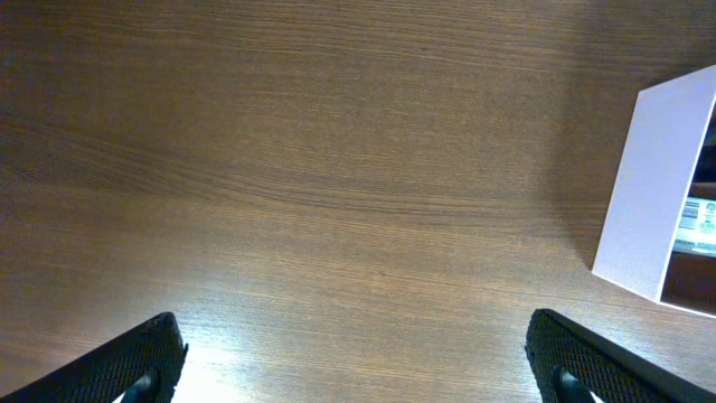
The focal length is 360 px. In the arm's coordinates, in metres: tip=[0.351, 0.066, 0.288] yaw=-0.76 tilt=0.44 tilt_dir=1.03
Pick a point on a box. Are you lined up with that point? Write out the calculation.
Box: pixel (620, 261)
Spot straight below the gripper: (386, 226)
Offset right in the image ≈ 0.219 m
Offset up in the image ≈ -0.025 m
Image right, in the arm's axes = (cos(yaw), sin(yaw)) = (cos(-0.76), sin(-0.76)) = (0.725, -0.689)
Image up, in the arm's axes = (-sin(yaw), cos(yaw)) = (0.689, 0.725)
Move = offset right · image right + offset up · image up = 0.219 · (0.725, -0.689) + (-0.025) · (0.689, 0.725) = (0.142, -0.169) m
Target = tip + move = (0.351, 0.066) + (0.142, -0.169) = (0.493, -0.103) m
Distance to move = √(0.142² + (-0.169)²) = 0.221 m
Lined up (within 0.02 m)? 0.221 ≥ 0.02, so no
